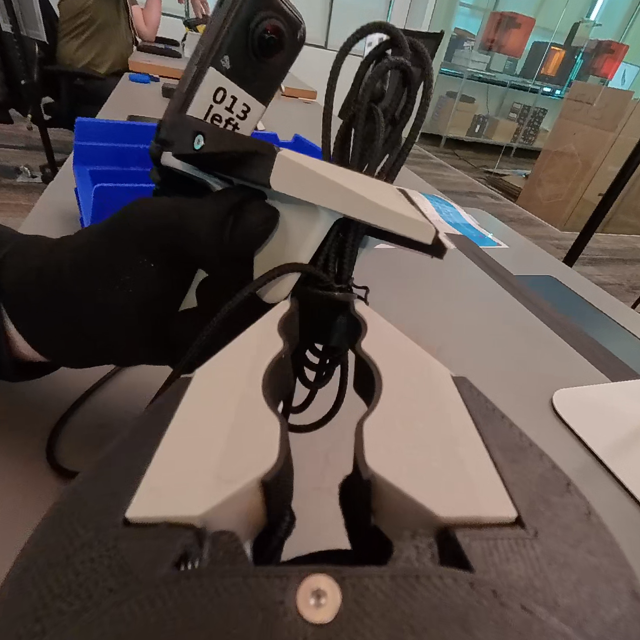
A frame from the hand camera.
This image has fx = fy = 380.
Checking the seated person at (94, 12) against the spot at (13, 26), the one with less depth is the spot at (13, 26).
The difference in camera distance, the spot at (487, 54) minus the spot at (608, 111), is 1.90 meters.
Comparing the spot at (621, 115) and the spot at (27, 222), the smaller distance from the camera belongs to the spot at (27, 222).
